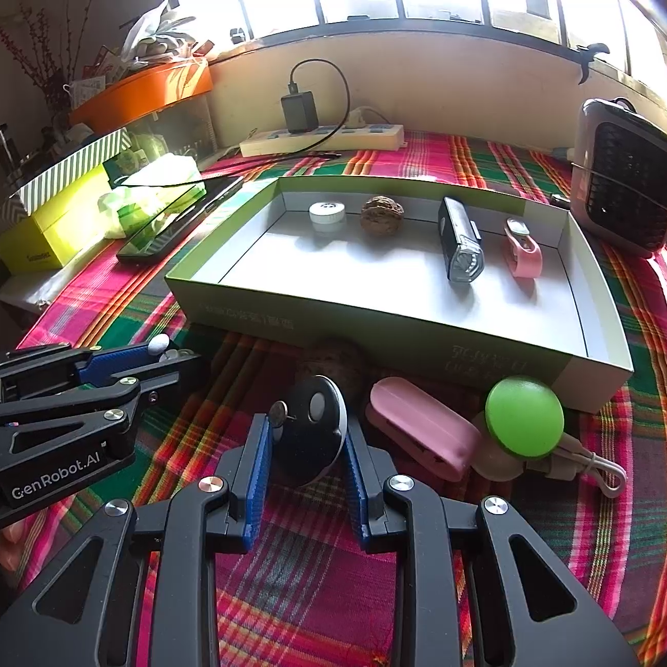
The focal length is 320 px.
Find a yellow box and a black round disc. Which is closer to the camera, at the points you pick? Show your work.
Yellow box: pixel (52, 231), depth ≈ 30.8 cm
Black round disc: pixel (312, 431), depth ≈ 10.6 cm
Comparison: 10.6 < 30.8
Closer to the camera: black round disc
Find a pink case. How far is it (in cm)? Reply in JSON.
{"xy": [422, 426], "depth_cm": 10.3}
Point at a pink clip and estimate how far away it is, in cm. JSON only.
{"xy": [522, 249], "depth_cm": 15.3}
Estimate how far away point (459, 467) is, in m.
0.093
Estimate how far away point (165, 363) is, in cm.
13.5
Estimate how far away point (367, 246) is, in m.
0.211
